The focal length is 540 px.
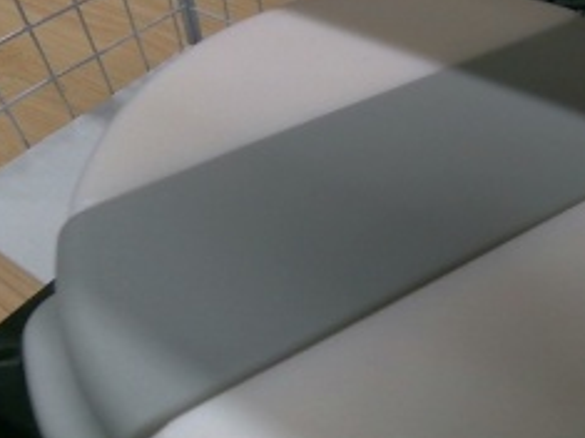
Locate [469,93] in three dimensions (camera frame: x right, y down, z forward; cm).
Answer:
(2.4, -1.7, 7.1)

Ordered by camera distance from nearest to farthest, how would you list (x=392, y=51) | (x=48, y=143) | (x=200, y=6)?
(x=392, y=51)
(x=48, y=143)
(x=200, y=6)

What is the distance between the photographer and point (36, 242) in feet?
0.735

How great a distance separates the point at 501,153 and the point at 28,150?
24.6 centimetres

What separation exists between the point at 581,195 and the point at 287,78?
0.041 m

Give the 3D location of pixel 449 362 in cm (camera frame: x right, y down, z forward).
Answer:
(1.5, 1.4, 5.2)

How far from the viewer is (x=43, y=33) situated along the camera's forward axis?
361 mm

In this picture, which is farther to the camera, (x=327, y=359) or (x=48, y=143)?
(x=48, y=143)

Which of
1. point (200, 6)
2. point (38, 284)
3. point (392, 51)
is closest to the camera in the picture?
point (392, 51)

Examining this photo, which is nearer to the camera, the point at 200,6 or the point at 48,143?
the point at 48,143

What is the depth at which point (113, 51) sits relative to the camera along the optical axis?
342 mm

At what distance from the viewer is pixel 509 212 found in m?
0.060

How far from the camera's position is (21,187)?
24.6 centimetres

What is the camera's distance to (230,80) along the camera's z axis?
0.250 ft

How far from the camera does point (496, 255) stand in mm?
57

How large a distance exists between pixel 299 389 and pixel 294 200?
0.073ft

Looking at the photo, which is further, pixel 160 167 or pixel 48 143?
pixel 48 143

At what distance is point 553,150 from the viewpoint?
0.210 feet

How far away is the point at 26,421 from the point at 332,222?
4.7cm

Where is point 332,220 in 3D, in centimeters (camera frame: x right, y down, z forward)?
(0.5, 0.0, 6.2)

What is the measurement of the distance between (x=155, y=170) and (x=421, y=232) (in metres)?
0.033

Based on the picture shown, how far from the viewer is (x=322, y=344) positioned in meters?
0.054
